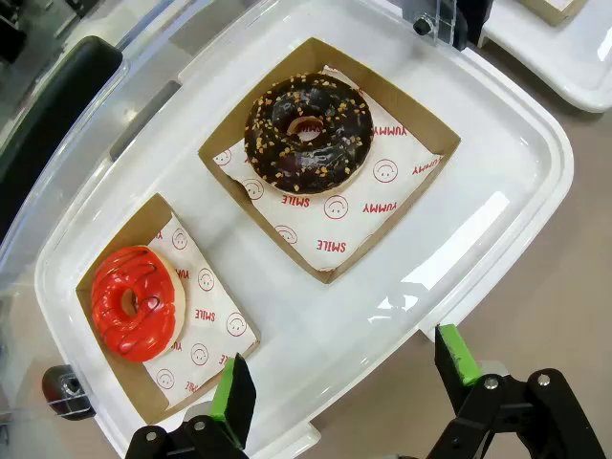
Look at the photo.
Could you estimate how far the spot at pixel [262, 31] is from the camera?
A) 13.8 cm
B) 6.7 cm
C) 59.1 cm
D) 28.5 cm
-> D) 28.5 cm
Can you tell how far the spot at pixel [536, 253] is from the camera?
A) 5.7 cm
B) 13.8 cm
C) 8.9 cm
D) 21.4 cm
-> D) 21.4 cm
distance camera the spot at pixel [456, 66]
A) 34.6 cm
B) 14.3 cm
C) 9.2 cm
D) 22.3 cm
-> D) 22.3 cm
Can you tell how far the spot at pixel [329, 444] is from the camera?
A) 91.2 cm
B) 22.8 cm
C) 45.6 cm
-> B) 22.8 cm
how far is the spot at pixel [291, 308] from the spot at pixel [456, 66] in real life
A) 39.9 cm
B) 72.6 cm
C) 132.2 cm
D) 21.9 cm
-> D) 21.9 cm
